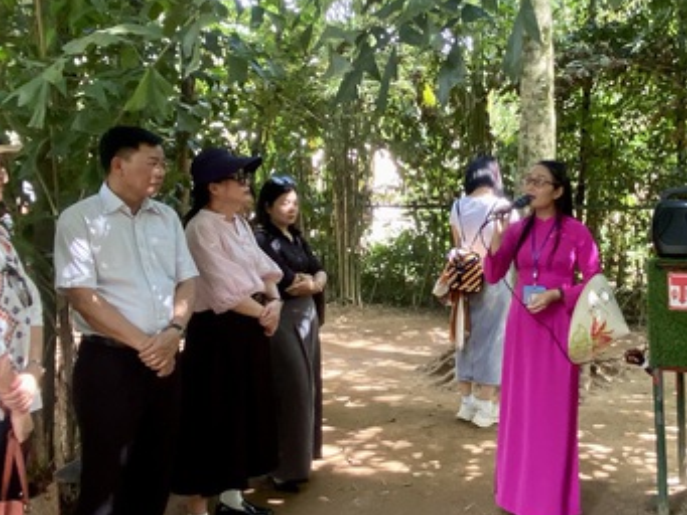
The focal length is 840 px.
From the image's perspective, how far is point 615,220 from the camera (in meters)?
8.68

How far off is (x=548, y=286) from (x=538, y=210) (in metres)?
0.34

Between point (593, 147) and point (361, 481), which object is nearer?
point (361, 481)

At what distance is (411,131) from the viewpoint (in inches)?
387

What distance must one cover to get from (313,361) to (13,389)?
70.5 inches

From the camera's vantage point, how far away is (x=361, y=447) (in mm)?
4845

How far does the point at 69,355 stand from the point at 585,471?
2494 millimetres

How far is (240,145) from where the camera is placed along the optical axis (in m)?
5.85

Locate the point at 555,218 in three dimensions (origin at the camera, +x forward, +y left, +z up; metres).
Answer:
(3.57, -0.92, 0.17)

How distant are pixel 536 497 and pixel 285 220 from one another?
1.69m

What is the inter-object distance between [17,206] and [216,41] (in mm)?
1093

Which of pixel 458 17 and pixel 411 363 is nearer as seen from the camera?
pixel 458 17

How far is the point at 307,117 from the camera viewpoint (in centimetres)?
608

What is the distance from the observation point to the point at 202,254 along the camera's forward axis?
346cm

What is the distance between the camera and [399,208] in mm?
10097

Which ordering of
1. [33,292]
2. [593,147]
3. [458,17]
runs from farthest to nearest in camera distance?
[593,147]
[33,292]
[458,17]

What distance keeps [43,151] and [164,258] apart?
0.65 m

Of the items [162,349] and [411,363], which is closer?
[162,349]

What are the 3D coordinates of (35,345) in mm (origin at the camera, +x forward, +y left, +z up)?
(2796, 952, -269)

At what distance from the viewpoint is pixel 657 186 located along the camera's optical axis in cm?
840

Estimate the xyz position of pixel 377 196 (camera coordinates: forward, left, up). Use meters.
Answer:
(10.37, -0.43, 0.76)

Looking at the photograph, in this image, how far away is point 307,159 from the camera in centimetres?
1030

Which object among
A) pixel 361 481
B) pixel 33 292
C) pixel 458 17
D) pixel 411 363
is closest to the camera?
pixel 458 17
